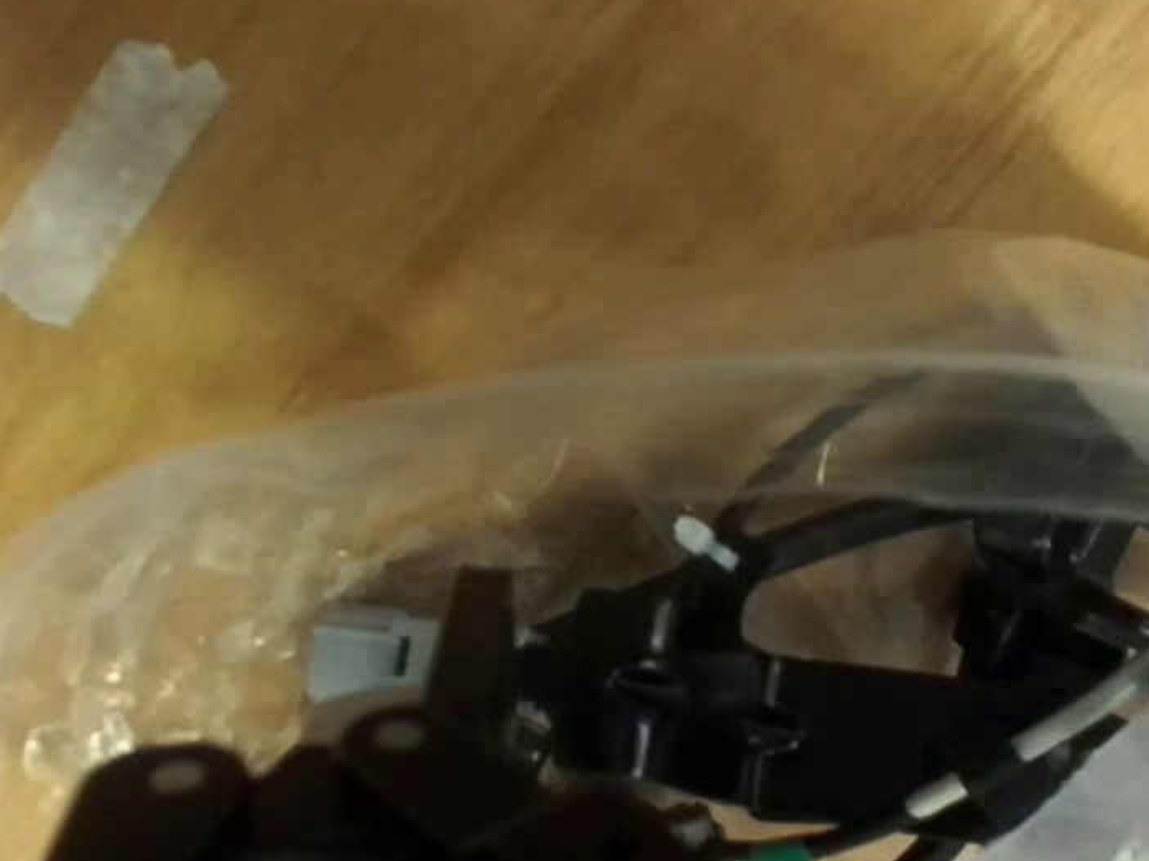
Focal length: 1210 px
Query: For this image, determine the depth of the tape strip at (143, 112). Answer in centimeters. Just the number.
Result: 15.6
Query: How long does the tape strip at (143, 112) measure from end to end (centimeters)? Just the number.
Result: 4.0
